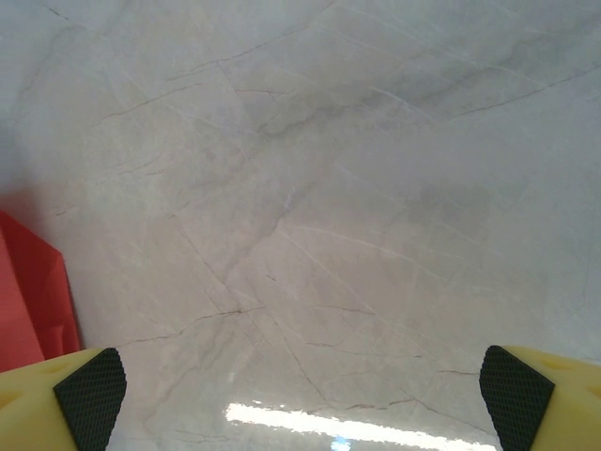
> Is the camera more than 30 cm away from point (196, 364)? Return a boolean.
False
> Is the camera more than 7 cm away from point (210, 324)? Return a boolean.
True
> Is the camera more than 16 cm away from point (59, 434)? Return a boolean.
False
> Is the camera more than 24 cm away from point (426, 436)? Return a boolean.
False
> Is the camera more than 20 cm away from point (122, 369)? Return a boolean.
False
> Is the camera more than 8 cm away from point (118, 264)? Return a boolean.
True
